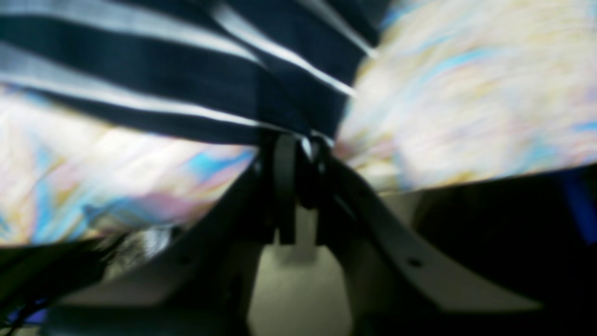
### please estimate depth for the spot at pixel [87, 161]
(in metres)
0.102 m

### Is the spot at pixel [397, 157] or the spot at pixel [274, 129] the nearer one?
the spot at pixel [274, 129]

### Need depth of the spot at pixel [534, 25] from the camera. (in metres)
0.142 m

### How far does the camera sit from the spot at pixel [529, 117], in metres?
0.149 m

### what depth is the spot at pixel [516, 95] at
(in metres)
0.145 m

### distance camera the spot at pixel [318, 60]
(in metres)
0.108 m

